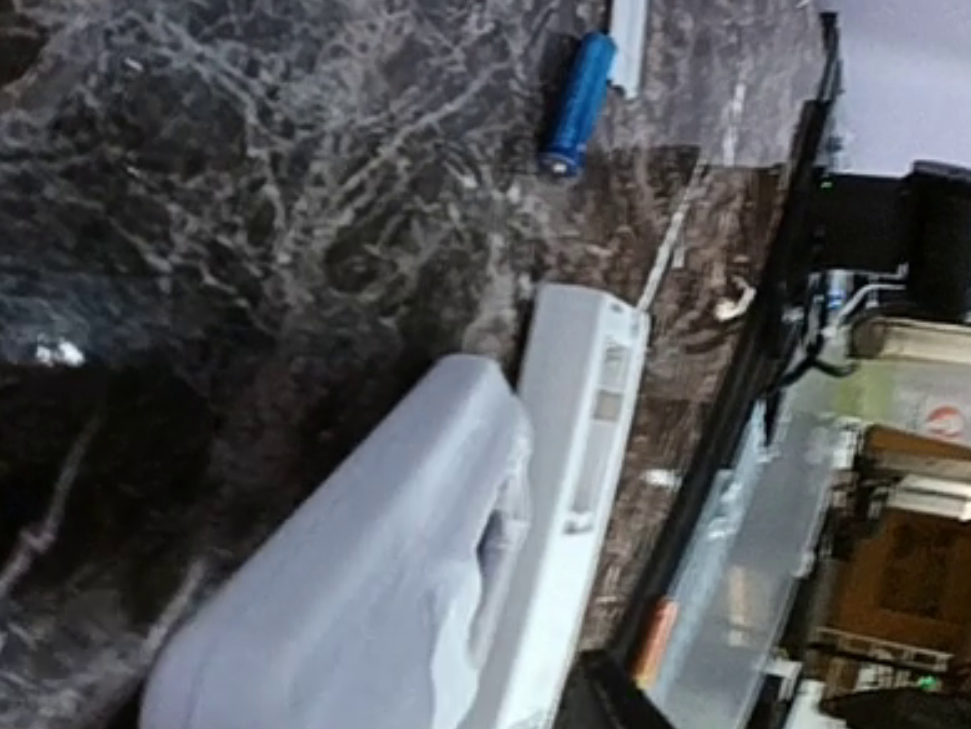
Q1. Looking at this photo, which direction (right or left) should the gripper shift to line up with the blue battery @ (x=580, y=101)?
A1. Right.

Q2. which way does the remote @ (x=572, y=490) move in the image to get to the blue battery @ (x=580, y=101), up or down?
A2. Up.

Q3. To avoid a collision with the remote @ (x=572, y=490), should the gripper sidestep left or right?
A3. Left.

